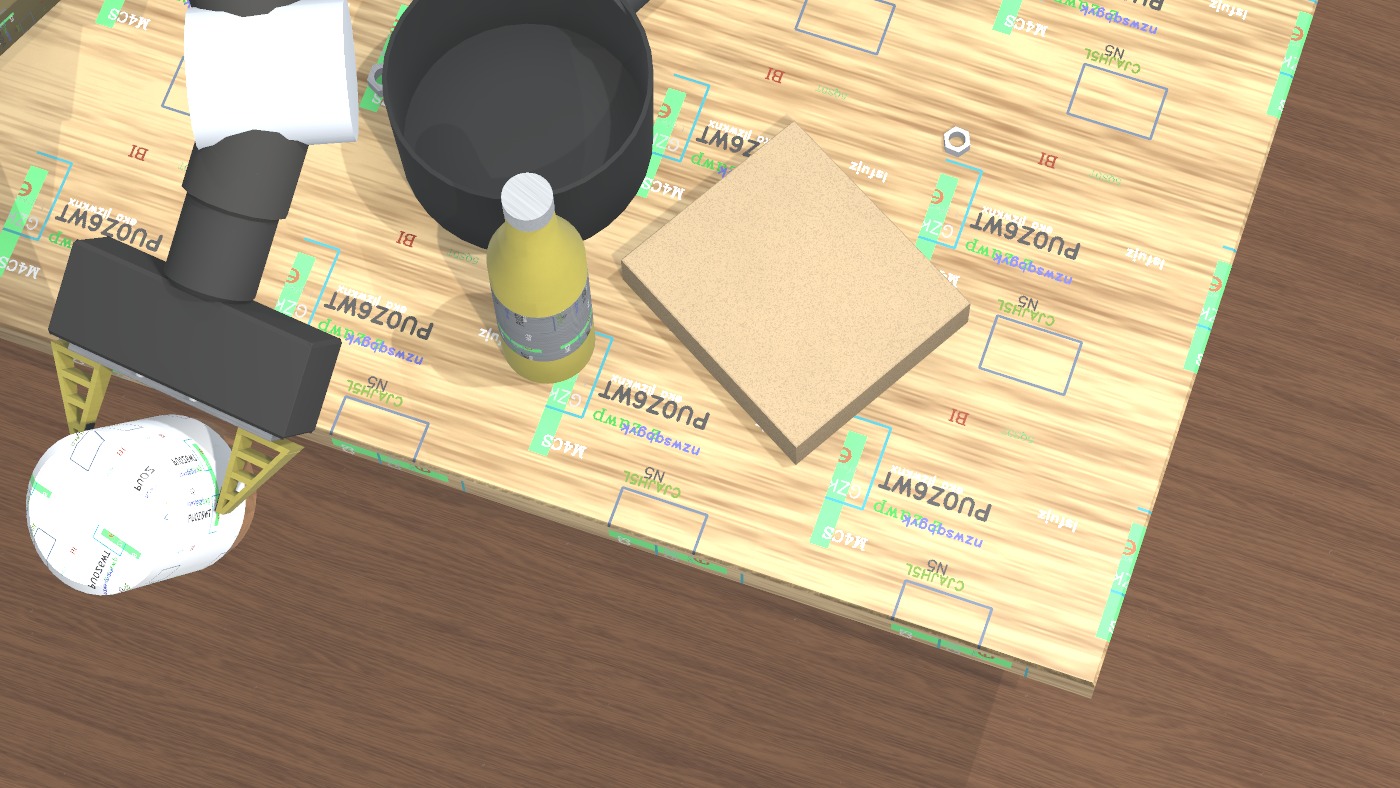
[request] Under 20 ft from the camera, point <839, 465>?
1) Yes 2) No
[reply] 1) Yes
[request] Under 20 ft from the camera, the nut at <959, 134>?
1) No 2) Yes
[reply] 2) Yes
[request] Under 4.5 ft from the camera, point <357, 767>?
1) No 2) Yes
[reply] 1) No
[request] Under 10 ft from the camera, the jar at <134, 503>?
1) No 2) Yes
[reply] 2) Yes
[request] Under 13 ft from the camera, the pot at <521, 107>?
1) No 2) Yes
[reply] 2) Yes
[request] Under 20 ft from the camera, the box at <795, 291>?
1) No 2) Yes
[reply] 2) Yes
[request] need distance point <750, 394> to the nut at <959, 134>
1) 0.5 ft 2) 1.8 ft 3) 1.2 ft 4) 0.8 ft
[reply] 4) 0.8 ft
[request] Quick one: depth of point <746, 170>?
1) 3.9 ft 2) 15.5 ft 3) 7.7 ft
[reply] 3) 7.7 ft
